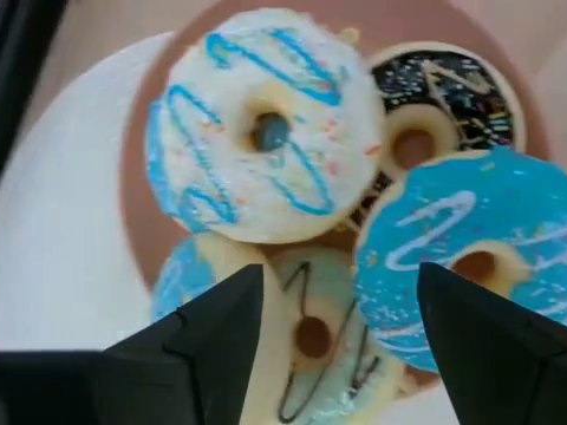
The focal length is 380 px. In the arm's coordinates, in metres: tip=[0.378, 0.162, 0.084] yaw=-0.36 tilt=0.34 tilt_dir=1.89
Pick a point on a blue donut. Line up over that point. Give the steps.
Blue donut: pixel (493, 195)
Going straight down, the gripper lands at: (350, 271)
Error right in the picture ≈ 0.041 m
Error up in the picture ≈ 0.025 m
Picture right, in the arm's axes = (cos(yaw), sin(yaw)) = (cos(-0.36), sin(-0.36)) = (0.936, -0.352)
Picture up, in the arm's axes = (-sin(yaw), cos(yaw)) = (0.352, 0.936)
Move = error right · picture right + error up · picture up = 0.041 · (0.936, -0.352) + 0.025 · (0.352, 0.936) = (0.047, 0.009) m
New position = tip + move = (0.378, 0.162) + (0.047, 0.009) = (0.425, 0.171) m
Length of the move = √(0.047² + 0.009²) = 0.048 m
Lined up to begin with (within 0.02 m)? 0.048 ≥ 0.02, so no
